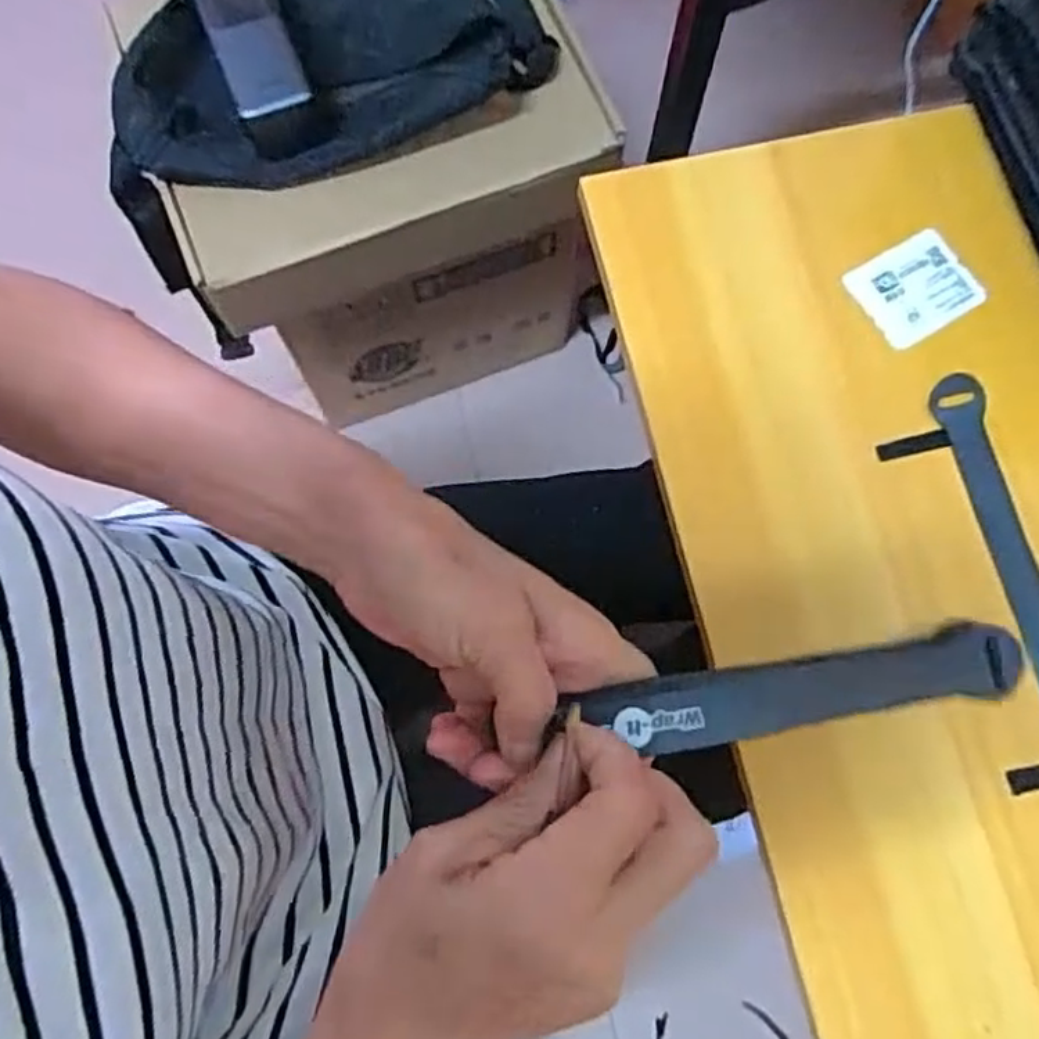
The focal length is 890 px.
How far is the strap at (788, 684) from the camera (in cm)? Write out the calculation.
Opposite edges: (555, 726), (1021, 648)
True span ≈ 16.6 cm
Span in the image = √((1021 - 555)² + (726 - 648)²) = 472 px
Distance = focal length × true span / span in the image = 890 × 16.6 / 472 = 31.3 cm
